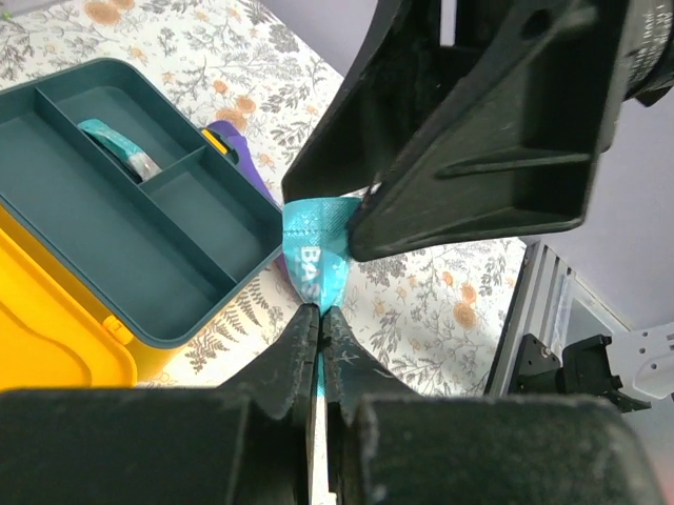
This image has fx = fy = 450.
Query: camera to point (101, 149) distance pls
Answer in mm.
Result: From the viewpoint of this photo, point (101, 149) is 327 mm away.
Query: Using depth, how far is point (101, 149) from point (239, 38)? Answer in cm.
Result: The distance of point (101, 149) from point (239, 38) is about 41.1 cm.
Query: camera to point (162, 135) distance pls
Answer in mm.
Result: Seen from the camera, point (162, 135) lies at a depth of 384 mm.
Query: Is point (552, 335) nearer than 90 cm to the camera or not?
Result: yes
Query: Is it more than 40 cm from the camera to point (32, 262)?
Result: no
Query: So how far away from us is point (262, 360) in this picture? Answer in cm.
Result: Along the camera's viewing axis, point (262, 360) is 9.5 cm out.
